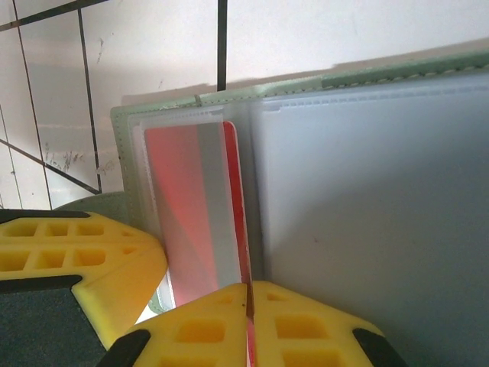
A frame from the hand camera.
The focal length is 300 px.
How far ahead along the tool axis is the red credit card at pixel (192, 199) from the TCP? Tell me briefly. About 30 millimetres along the axis.
From the wrist cam's point of view, where is the red credit card at pixel (192, 199) relative to the gripper's aim, horizontally and vertically? Tell me briefly. Approximately 22 millimetres to the left and 18 millimetres up.
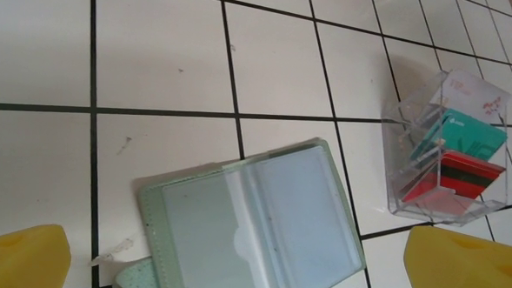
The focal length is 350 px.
How far ahead along the tool axis is the sage-green card holder at pixel (251, 232) from the TCP? Tell me briefly. About 100 millimetres along the axis.
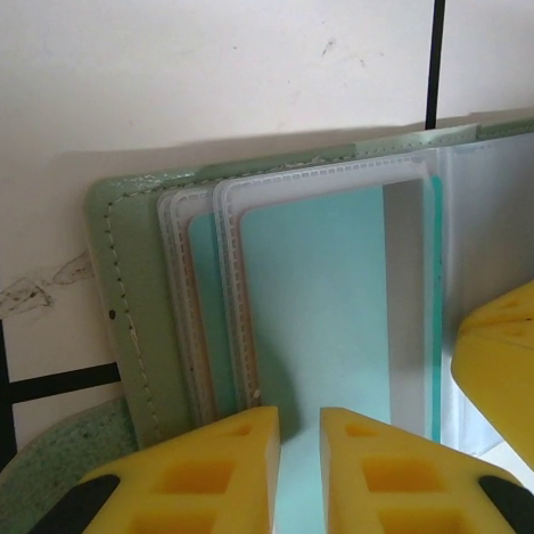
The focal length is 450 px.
How far ahead along the tool axis is the teal credit card at pixel (306, 296) from the TCP? Tell me briefly. About 14 millimetres along the axis.
